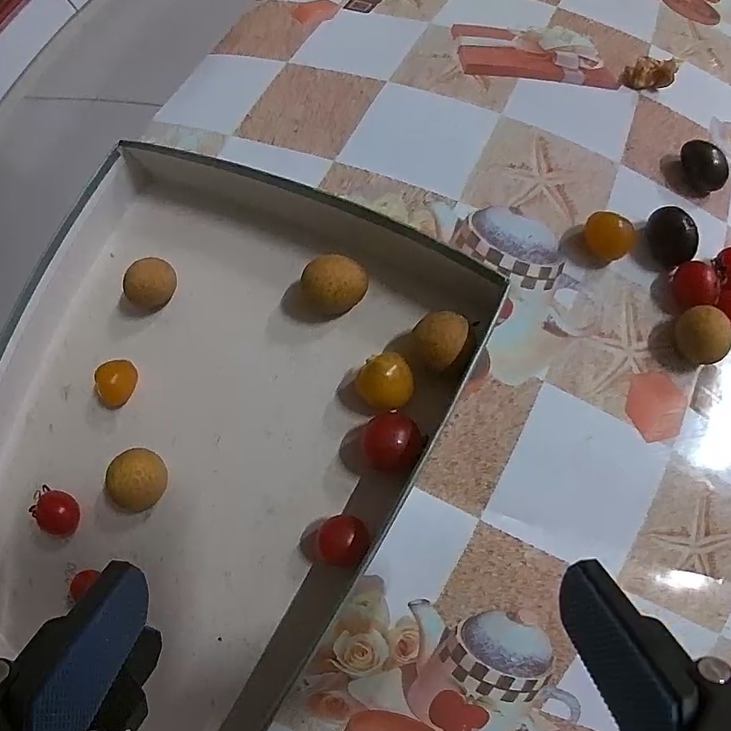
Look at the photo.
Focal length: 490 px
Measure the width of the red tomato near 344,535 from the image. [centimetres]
roughly 2.0 cm
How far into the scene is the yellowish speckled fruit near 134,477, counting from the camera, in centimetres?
The depth is 19.0 cm.
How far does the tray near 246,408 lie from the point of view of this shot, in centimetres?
It's 21.0 cm away.
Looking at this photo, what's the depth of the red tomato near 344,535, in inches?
Roughly 7.1 in.
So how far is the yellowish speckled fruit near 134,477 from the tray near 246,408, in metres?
Best guess: 0.056 m.
